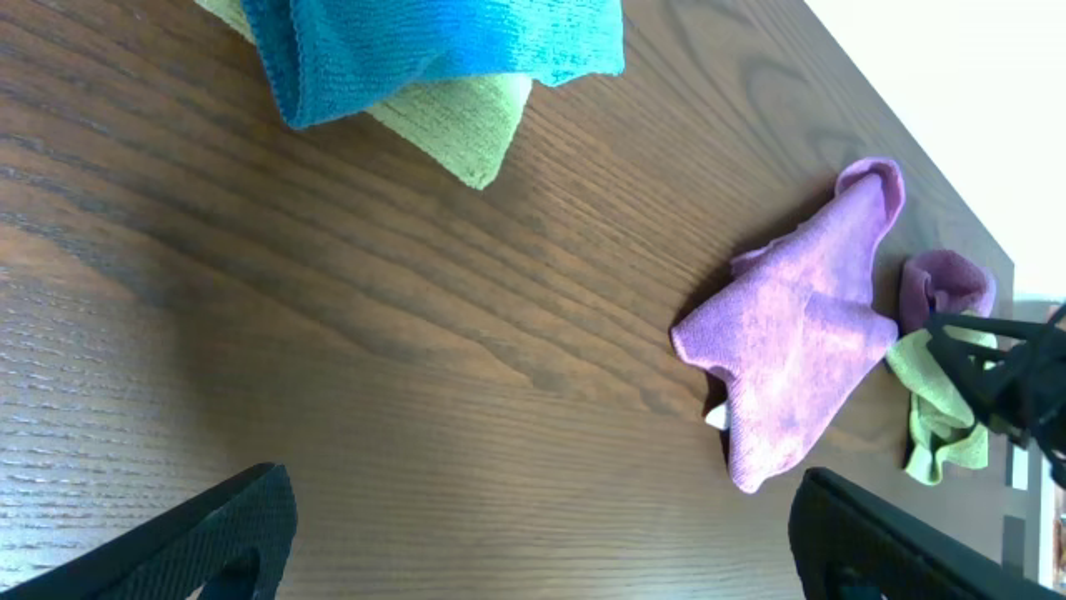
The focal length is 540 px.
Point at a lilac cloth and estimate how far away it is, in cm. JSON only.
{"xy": [945, 284], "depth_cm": 55.2}
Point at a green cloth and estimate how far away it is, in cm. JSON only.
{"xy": [950, 442], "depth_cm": 57.3}
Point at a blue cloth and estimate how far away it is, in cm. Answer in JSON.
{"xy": [345, 49], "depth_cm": 14.9}
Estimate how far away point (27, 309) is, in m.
0.153
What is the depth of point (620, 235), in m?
0.302
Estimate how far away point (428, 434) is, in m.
0.229
